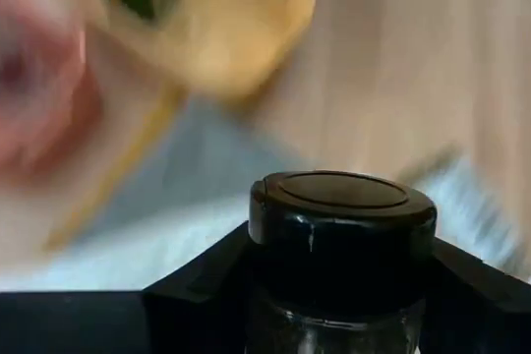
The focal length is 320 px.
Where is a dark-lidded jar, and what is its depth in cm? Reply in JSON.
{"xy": [341, 225], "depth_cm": 6.3}
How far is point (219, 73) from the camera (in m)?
0.226
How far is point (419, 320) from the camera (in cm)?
7.7
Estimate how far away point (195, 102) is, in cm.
19.3
